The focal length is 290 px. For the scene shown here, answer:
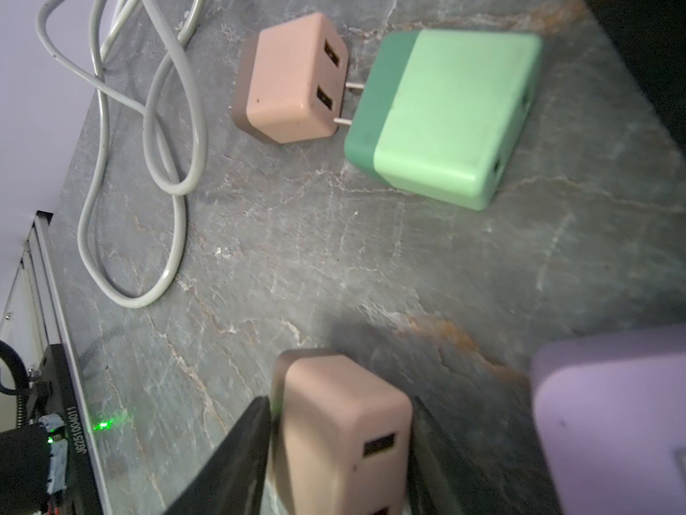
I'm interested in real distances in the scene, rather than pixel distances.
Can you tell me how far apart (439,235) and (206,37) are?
0.218 m

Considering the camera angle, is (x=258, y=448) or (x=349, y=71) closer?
(x=258, y=448)

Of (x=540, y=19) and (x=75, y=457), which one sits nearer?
(x=540, y=19)

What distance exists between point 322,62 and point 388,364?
113 millimetres

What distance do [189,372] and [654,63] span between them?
0.226 meters

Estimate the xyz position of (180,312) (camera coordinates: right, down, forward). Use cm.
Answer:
(-10.5, 3.3, 18.4)

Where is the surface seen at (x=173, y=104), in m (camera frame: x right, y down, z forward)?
(-0.132, -0.112, 0.218)

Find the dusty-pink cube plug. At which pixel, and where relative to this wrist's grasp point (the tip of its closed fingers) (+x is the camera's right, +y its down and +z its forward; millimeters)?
[342, 437], offset (4, -7, -25)

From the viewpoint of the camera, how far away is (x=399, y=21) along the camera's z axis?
119 millimetres

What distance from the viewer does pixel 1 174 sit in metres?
0.359

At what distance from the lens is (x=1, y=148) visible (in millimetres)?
347

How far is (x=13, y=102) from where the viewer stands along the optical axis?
0.330 meters

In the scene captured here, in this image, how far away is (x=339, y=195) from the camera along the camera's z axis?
127mm

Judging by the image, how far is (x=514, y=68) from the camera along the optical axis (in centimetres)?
7.1

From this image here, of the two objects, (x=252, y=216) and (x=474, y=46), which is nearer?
(x=474, y=46)

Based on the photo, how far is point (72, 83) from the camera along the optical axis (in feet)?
1.138

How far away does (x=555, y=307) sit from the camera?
0.276ft
